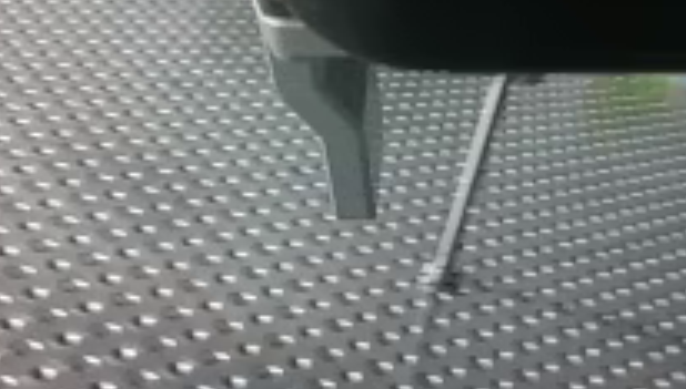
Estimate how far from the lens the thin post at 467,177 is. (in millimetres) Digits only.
441
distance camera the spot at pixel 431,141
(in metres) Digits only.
0.595
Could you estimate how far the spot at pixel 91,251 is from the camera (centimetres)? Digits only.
42.6
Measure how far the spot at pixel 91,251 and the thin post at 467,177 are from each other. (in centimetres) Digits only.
15.8
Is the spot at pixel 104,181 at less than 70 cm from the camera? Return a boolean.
True
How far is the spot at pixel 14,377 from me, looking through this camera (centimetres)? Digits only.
35.6
